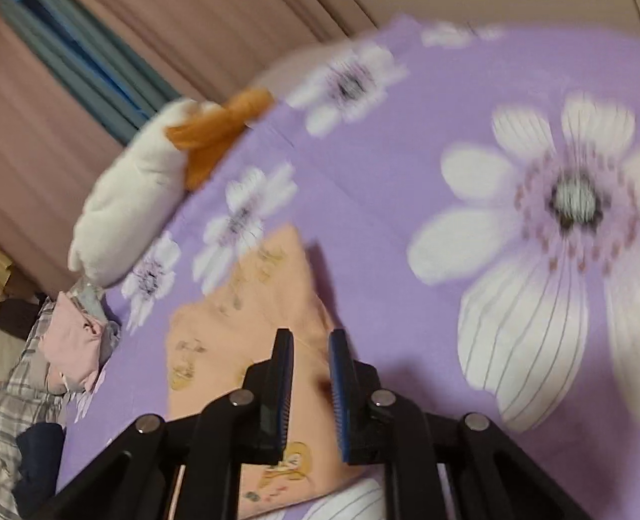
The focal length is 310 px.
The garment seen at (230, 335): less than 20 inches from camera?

Yes

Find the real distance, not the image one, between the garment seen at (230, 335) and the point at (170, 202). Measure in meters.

Roughly 0.485 meters

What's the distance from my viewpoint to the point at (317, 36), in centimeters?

Roughly 115.7 centimeters

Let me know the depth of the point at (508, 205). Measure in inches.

Roughly 7.4 inches

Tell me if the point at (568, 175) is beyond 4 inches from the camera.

Yes

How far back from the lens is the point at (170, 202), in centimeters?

Roughly 61.8 centimeters

